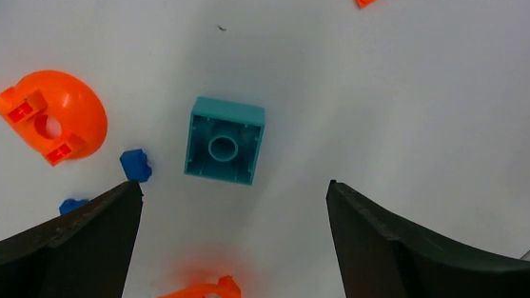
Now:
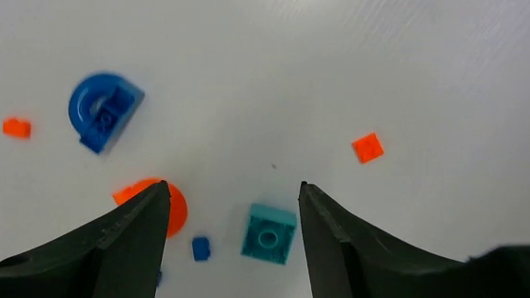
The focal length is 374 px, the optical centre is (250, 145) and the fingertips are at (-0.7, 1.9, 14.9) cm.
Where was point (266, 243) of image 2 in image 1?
[220, 155]
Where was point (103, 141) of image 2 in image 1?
out of view
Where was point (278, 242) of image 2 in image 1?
[238, 152]
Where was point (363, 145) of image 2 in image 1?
out of view
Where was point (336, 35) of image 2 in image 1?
out of view
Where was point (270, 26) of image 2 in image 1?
out of view
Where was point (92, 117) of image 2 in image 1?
out of view
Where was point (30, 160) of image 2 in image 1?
out of view
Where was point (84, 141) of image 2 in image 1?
out of view
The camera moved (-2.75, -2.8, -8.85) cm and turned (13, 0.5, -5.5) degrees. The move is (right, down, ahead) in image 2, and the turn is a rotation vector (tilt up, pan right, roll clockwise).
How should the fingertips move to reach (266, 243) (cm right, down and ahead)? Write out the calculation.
Same point in image 1: (220, 155)
Lens distortion: small
With the camera's turn undone = (220, 155) rotated by (-13, -0.5, 5.5) degrees = (211, 239)
Disparity in x = 211 - 266 = -55 px
Pixels from centre = 211 - 250 = -39 px
Depth = (focal length * move right - pixels from centre * move ahead) / disparity = (374 * (-2.75) - (-39) * (-8.85)) / (-55) = (-1028.5 - 345.15) / (-55) = -1373.65 / (-55) = 25.0 cm
Right of the camera = (x - centre x) * depth / focal length = (266 - 250) * 25.0 / 374 = 1.1 cm
Down from the camera = (y - centre y) * depth / focal length = (243 - 145) * 25.0 / 374 = 6.6 cm
From the fingertips = (right, down, depth) - fingertips = (1.1, 6.6, 25.0) - (-0.7, 1.9, 14.9) = (1.8, 4.7, 10.1) cm
Between the fingers? no
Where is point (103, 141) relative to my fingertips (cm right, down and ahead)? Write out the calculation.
Same point in image 1: out of view, so can't triangulate
Depth by eye ~ 24.1 cm
Right of the camera = (x - centre x) * depth / focal length = (103 - 250) * 24.1 / 374 = -9.5 cm
Down from the camera = (y - centre y) * depth / focal length = (141 - 145) * 24.1 / 374 = -0.3 cm
From the fingertips = (right, down, depth) - fingertips = (-9.5, -0.3, 24.1) - (-0.7, 1.9, 14.9) = (-8.8, -2.2, 9.2) cm
Between the fingers? no
